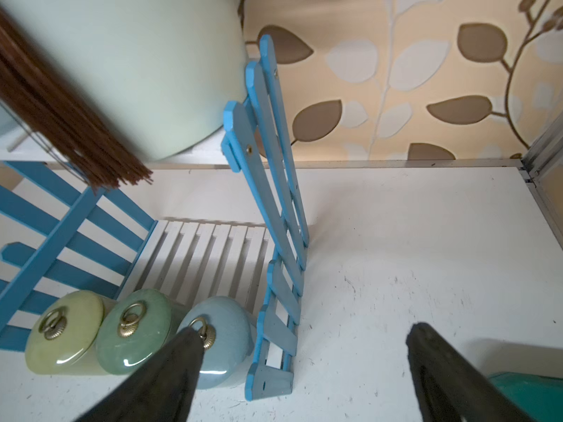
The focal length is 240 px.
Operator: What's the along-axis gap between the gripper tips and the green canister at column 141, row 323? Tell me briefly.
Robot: The green canister at column 141, row 323: 11.1 centimetres.
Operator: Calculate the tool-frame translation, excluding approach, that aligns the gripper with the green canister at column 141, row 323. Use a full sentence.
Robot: It's 17.3 centimetres left and 13.0 centimetres down in the gripper's frame.
